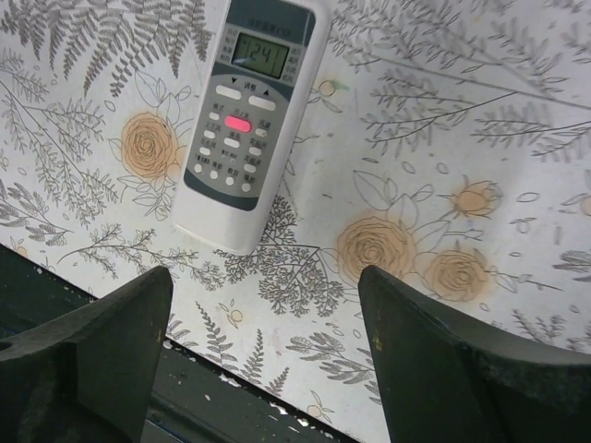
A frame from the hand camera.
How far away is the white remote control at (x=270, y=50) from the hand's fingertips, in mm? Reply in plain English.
Straight-line range from the fingertips to the white remote control at (x=270, y=50): 112 mm.
